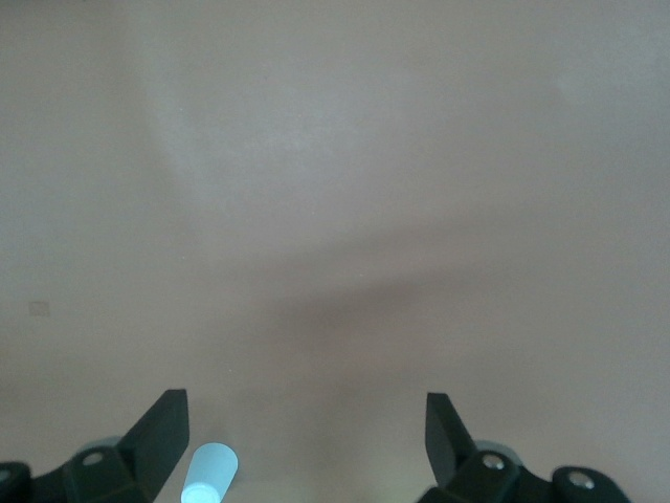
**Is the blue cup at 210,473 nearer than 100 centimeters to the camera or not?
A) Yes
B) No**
A)

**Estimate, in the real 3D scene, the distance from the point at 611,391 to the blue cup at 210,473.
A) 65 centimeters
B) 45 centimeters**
A)

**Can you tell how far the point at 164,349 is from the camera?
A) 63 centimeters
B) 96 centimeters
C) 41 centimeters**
A)

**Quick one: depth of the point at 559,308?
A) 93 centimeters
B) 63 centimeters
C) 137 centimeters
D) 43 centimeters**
B)

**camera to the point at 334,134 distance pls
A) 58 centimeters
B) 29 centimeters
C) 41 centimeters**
A)

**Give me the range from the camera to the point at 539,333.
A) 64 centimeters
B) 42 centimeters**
A)

